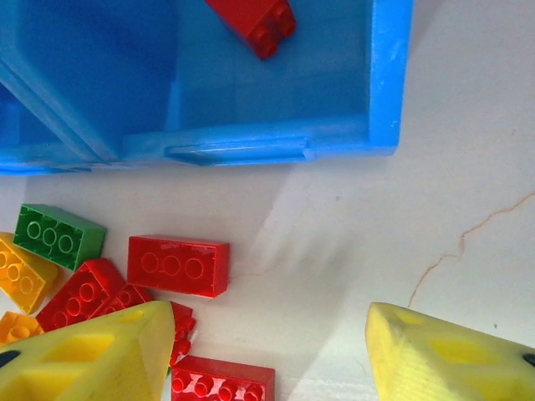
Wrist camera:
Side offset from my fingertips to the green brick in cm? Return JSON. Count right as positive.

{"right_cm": -16.0}

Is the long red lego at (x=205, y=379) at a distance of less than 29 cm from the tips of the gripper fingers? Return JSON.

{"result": true}

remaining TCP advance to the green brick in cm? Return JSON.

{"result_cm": 13.5}

